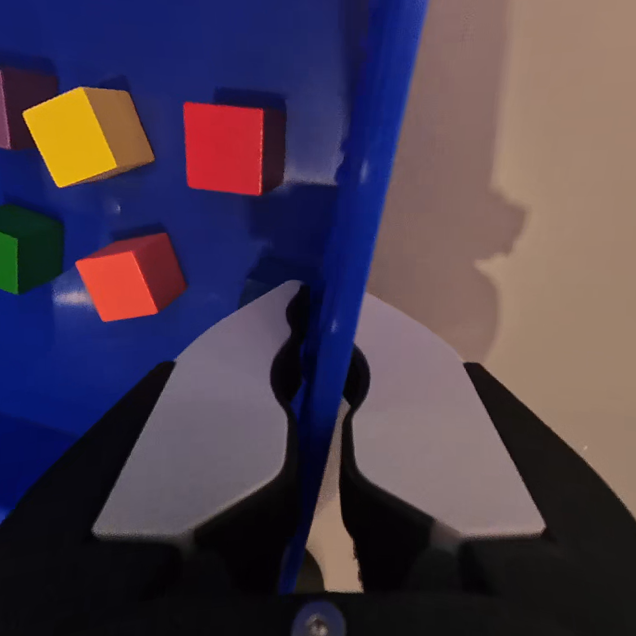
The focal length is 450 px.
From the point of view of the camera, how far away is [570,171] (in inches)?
5.79

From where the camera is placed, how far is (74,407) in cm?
23.0

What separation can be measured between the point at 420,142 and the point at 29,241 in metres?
0.150

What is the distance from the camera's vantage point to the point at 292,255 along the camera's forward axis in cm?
17.5

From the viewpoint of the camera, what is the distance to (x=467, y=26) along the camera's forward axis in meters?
0.136

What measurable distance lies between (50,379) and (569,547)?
0.765 ft

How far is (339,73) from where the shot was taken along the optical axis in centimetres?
14.6

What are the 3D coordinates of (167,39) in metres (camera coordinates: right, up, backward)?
(-0.051, 0.094, -0.153)

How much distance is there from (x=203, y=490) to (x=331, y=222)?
0.383 ft

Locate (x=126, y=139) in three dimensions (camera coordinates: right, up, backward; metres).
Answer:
(-0.066, 0.062, -0.157)

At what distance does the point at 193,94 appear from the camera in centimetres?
15.8

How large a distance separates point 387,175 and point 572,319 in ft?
0.406

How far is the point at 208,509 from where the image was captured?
0.068 metres

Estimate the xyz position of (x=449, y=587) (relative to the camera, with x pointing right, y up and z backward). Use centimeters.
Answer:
(1.7, -3.4, -5.7)

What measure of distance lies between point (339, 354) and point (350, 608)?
0.049m

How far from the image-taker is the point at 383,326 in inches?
4.26

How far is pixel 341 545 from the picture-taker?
24.4cm
